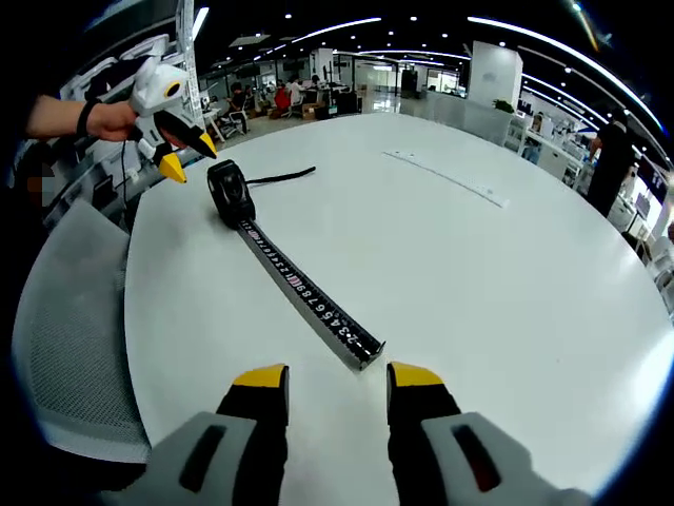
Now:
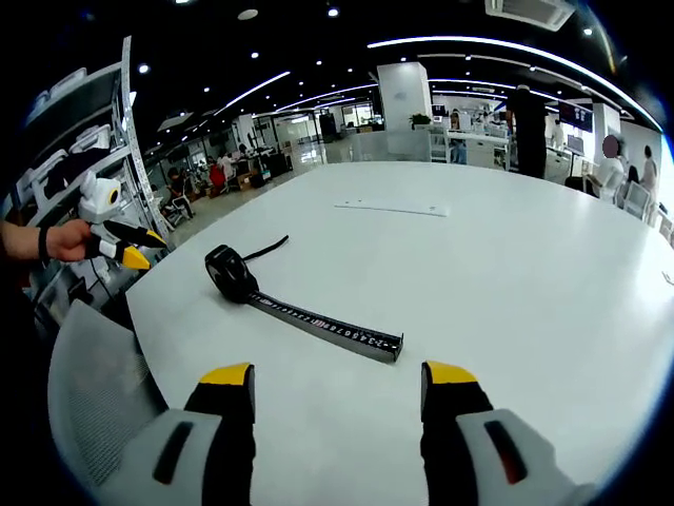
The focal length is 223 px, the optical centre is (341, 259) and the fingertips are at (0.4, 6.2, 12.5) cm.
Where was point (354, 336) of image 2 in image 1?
[325, 316]
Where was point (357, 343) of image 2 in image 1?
[325, 327]
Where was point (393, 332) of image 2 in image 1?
[374, 333]
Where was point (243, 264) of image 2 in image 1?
[244, 185]
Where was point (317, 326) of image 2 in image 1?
[290, 284]
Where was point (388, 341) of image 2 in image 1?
[364, 342]
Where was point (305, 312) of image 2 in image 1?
[287, 261]
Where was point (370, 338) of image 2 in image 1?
[343, 327]
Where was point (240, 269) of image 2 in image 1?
[238, 190]
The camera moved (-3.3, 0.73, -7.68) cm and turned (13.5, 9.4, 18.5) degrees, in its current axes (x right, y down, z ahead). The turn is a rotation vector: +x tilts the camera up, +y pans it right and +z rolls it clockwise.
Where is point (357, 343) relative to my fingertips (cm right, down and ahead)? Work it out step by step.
Same point in image 1: (325, 327)
Lens distortion: small
Without the rotation = (325, 327) rotated by (-13.5, -9.4, -18.5) degrees = (319, 399)
Disparity in y = 399 − 343 = 56 px
Pixels from centre = 399 − 259 = 140 px
Depth = (focal length × move down − pixels from centre × move ahead) ÷ disparity = (223 × 0.73 − 140 × (-7.68)) ÷ 56 = (162.79 − (-1075.2)) ÷ 56 = 1237.99 ÷ 56 = 22.1 cm
Right of the camera ≈ 1.7 cm
Down from the camera ≈ 8.7 cm
Offset = (right, down, depth) − fingertips = (1.7, 8.7, 22.1) − (0.4, 6.2, 12.5) = (1.3, 2.5, 9.6) cm
Between the fingers? no
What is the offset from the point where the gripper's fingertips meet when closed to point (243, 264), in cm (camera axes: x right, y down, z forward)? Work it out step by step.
Same point in image 1: (244, 185)
Lens distortion: too large to triangulate
Depth ≈ 32.9 cm
Right of the camera ≈ -15.4 cm
Down from the camera ≈ 0.7 cm
Offset = (right, down, depth) − fingertips = (-15.4, 0.7, 32.9) − (0.4, 6.2, 12.5) = (-15.8, -5.5, 20.4) cm
Between the fingers? no
